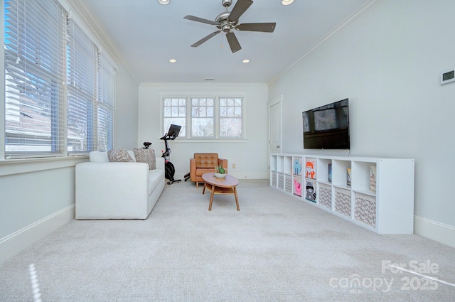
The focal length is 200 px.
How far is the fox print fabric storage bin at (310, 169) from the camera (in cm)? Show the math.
Opposite edges: (310, 158), (310, 178)
Actual span: about 34.7 cm
Span in the image = 178 - 158 = 20 px
Depth = focal length * actual span / span in the image = 200 * 34.7 / 20 = 347.0 cm
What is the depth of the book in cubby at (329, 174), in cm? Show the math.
Opposite edges: (329, 163), (329, 182)
Actual span: about 29.9 cm
Span in the image = 182 - 163 = 19 px
Depth = focal length * actual span / span in the image = 200 * 29.9 / 19 = 314.7 cm
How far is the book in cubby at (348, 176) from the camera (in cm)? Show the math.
Opposite edges: (348, 167), (348, 186)
Actual span: about 24.9 cm
Span in the image = 186 - 167 = 19 px
Depth = focal length * actual span / span in the image = 200 * 24.9 / 19 = 262.1 cm
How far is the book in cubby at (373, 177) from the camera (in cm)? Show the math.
Opposite edges: (373, 165), (372, 191)
Actual span: about 29.7 cm
Span in the image = sqrt((373 - 372)^2 + (191 - 165)^2) = 26 px
Depth = focal length * actual span / span in the image = 200 * 29.7 / 26 = 228.5 cm
